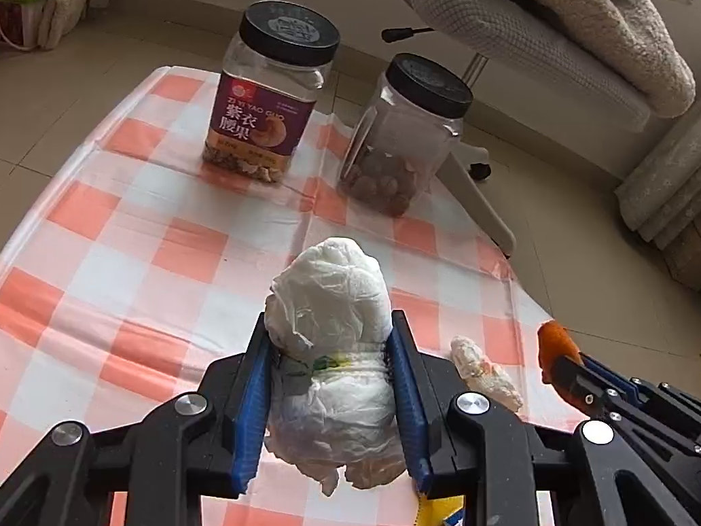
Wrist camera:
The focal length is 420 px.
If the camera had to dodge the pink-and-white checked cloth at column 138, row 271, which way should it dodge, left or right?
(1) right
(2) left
1
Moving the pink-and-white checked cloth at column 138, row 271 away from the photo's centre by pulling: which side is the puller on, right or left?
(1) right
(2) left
2
